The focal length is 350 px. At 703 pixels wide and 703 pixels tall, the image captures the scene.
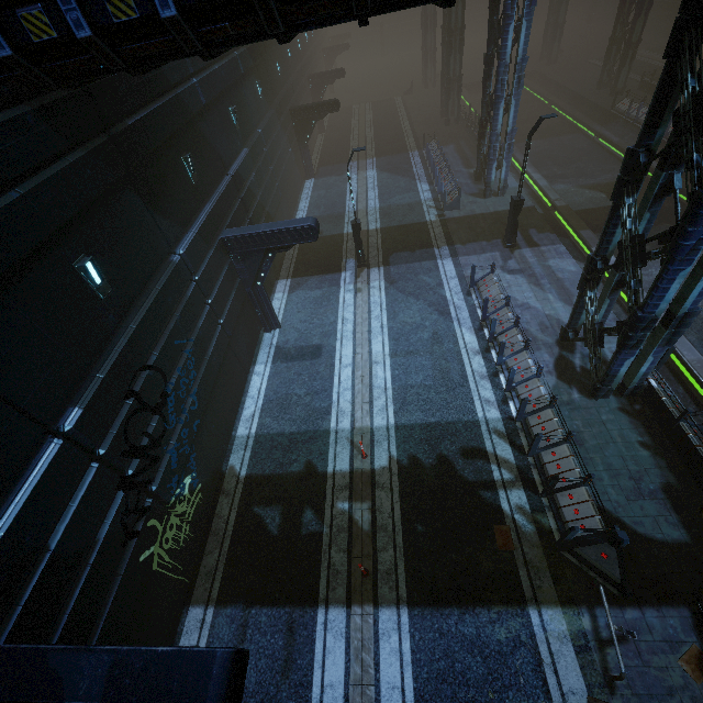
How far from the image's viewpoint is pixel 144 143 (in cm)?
927

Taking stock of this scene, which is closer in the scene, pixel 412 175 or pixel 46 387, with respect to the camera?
pixel 46 387

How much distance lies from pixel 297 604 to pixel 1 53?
12184 mm

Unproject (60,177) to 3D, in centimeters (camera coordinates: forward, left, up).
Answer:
(677, 559, 335)

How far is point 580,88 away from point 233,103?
34.7 m

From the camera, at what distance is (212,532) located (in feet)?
34.8

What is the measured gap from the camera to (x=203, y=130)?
12953 millimetres

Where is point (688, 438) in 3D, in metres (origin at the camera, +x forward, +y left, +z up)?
(9.55, -9.14, -2.37)

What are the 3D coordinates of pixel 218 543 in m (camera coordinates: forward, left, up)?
(10.35, 3.93, -5.64)

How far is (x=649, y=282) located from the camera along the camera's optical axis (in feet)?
53.0

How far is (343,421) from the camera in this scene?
12500 mm

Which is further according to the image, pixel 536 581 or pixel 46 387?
pixel 536 581

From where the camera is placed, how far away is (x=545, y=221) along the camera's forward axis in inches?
747

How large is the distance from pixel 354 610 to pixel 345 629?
444mm

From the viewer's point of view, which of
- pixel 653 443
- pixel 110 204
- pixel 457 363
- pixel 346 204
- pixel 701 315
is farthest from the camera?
pixel 346 204

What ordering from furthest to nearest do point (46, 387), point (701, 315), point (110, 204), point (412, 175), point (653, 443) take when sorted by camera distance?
point (412, 175), point (701, 315), point (653, 443), point (110, 204), point (46, 387)

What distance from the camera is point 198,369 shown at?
1073 cm

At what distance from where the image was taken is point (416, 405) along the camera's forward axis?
489 inches

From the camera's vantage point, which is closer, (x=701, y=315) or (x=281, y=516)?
(x=281, y=516)

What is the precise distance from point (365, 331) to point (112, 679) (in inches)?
495

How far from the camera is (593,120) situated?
2936 centimetres

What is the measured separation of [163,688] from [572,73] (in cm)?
5317

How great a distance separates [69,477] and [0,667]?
2587 millimetres
